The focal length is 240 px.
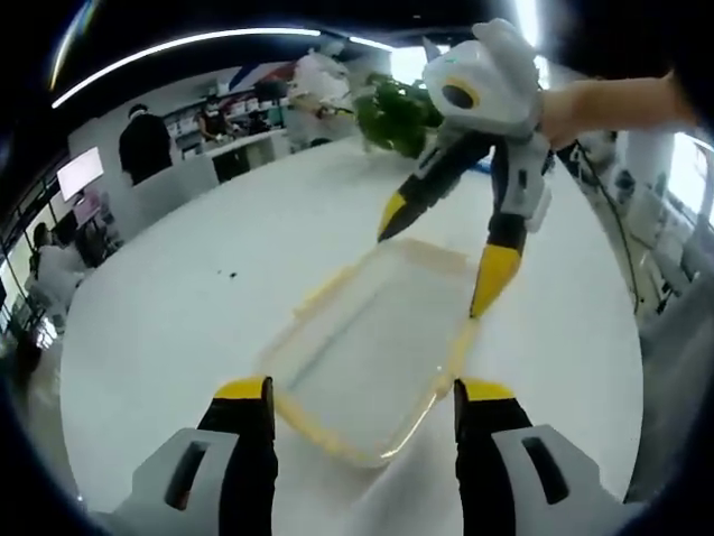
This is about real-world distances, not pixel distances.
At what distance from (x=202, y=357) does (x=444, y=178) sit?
31.5 centimetres

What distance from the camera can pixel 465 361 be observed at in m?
0.195

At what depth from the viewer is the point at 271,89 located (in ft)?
9.623

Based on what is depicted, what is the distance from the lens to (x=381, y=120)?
535mm

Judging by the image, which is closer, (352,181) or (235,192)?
(352,181)

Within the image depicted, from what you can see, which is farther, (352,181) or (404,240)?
(352,181)

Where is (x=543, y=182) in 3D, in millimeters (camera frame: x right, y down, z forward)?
(123, -57, 115)

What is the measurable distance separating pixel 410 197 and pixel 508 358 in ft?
0.602

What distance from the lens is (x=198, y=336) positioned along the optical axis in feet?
0.788

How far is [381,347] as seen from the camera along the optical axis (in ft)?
0.673

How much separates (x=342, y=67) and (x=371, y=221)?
1354 mm

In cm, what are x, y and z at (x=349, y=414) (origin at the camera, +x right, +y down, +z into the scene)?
(-0.6, 10.7, 15.1)

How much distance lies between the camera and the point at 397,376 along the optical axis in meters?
0.176

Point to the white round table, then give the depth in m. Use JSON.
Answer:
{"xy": [166, 313], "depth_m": 0.273}

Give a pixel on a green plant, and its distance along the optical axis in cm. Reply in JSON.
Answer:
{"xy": [397, 111], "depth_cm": 50.0}

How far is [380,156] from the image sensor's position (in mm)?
785

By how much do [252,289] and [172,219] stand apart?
22.58 inches

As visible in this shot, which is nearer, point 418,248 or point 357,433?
point 357,433

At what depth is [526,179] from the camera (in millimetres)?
124
